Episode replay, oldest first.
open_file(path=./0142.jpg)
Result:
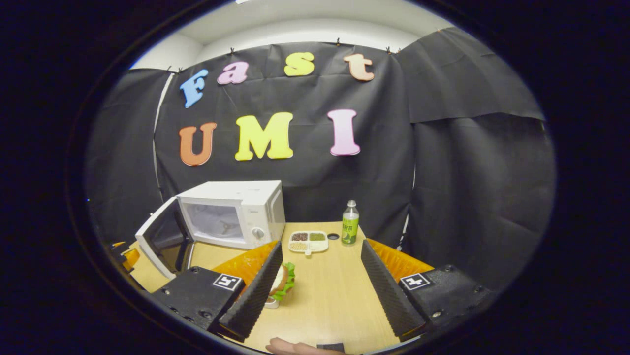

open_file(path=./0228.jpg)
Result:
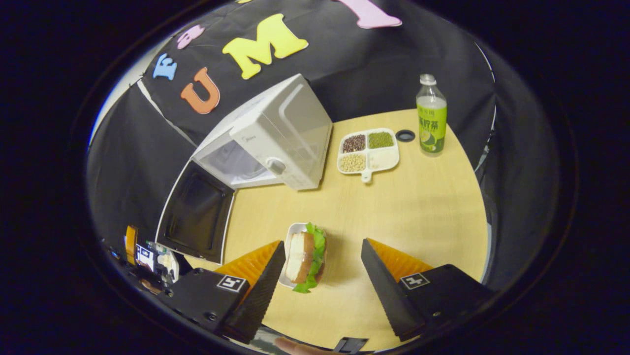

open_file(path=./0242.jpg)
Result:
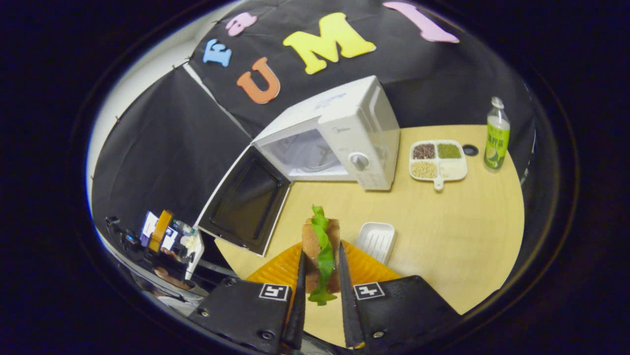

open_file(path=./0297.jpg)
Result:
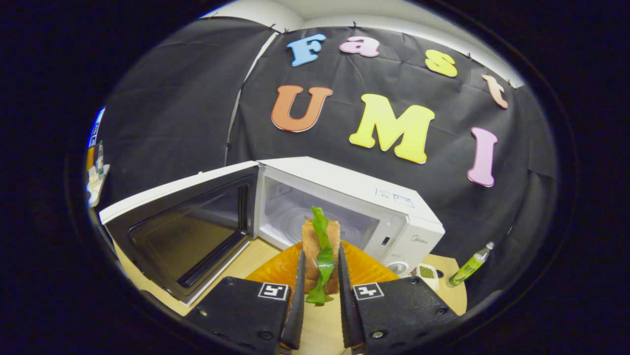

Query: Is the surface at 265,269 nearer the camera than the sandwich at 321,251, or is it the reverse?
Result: The surface at 265,269.
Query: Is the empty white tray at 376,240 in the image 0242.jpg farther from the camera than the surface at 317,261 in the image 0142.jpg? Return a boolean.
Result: False
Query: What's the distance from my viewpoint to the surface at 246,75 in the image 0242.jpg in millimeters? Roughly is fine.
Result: 589 millimeters.
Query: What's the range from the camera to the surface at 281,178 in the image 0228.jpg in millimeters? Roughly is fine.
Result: 361 millimeters.
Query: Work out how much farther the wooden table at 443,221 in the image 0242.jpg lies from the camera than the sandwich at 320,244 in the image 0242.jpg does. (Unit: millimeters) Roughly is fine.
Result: 108 millimeters.
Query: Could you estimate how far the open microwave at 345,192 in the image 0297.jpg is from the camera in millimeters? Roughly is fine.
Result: 275 millimeters.
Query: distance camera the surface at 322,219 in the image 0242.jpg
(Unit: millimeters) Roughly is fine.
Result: 130 millimeters.
